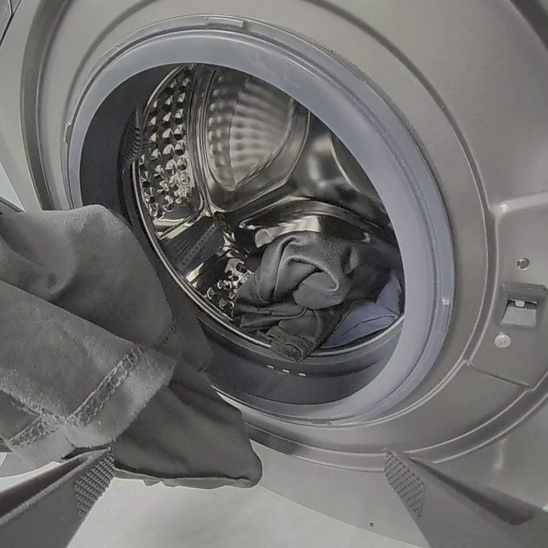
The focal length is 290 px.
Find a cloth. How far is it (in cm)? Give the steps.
Pixel: (308, 280)
Edge pixels: (269, 343), (341, 239)
Span in pixels = √((341 − 269)² + (343 − 239)²) = 126 px
True span ≈ 14.7 cm
Depth = focal length × true span / span in pixels = 290 × 14.7 / 126 = 33.8 cm
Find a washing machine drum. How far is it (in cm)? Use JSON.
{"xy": [475, 92], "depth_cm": 7.1}
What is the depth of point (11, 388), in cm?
9.4
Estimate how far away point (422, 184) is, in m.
0.10
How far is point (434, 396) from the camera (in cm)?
16.1
